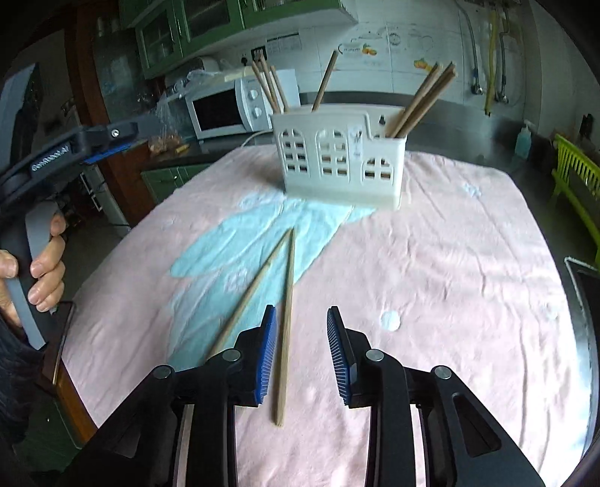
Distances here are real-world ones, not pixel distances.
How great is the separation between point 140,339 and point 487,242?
0.466m

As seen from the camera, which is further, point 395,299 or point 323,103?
point 323,103

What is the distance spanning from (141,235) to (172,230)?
3.34 inches

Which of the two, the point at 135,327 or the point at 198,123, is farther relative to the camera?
the point at 198,123

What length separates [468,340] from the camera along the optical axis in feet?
0.538

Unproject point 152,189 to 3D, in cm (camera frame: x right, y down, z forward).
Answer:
(-82.7, -36.9, 107.5)

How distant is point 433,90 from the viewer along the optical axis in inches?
6.41

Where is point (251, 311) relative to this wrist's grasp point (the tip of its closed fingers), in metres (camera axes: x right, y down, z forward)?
(-0.050, 0.022, 0.102)

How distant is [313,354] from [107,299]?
33.0cm

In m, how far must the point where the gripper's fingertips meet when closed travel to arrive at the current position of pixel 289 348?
0.083

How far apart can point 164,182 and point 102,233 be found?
1.824m

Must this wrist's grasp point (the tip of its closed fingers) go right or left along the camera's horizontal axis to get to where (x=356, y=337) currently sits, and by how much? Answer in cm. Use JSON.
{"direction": "right", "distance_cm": 2.3}

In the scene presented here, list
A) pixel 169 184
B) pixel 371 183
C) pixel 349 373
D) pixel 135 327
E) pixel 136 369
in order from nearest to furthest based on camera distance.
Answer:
pixel 349 373 → pixel 136 369 → pixel 135 327 → pixel 371 183 → pixel 169 184

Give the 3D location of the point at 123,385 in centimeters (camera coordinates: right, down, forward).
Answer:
(-19.8, 14.7, 17.3)

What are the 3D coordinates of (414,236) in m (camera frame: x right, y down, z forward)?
(0.147, -0.023, 0.270)

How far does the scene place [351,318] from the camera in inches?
8.23

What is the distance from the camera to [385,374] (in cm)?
6.6

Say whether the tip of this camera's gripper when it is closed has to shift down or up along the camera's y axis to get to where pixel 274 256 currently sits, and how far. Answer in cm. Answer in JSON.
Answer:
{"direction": "up", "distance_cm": 3.5}

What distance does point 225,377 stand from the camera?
6.5 centimetres

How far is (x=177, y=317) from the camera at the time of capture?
237mm

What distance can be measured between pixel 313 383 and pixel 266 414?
48mm

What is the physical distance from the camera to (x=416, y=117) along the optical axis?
20.5cm

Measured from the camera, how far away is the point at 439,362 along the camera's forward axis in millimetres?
159

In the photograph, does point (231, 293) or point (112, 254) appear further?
point (112, 254)

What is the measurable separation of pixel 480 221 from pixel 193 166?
0.958 metres

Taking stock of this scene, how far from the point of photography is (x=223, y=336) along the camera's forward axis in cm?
21.0

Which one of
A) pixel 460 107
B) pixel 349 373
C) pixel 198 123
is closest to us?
pixel 349 373
